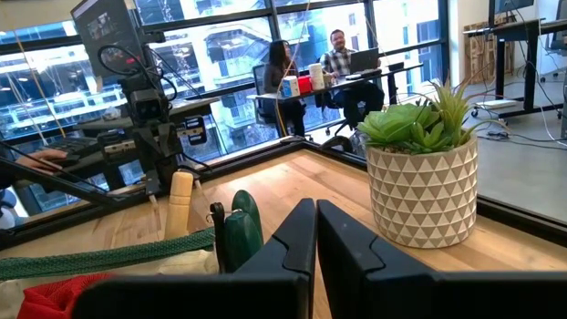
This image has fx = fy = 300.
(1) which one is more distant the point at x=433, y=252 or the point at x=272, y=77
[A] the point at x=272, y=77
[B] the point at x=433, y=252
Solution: A
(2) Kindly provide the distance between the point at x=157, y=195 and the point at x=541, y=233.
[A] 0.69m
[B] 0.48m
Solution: A
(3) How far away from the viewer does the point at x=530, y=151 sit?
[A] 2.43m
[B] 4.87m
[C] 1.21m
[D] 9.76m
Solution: A
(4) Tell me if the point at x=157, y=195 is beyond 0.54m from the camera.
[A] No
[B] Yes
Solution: B
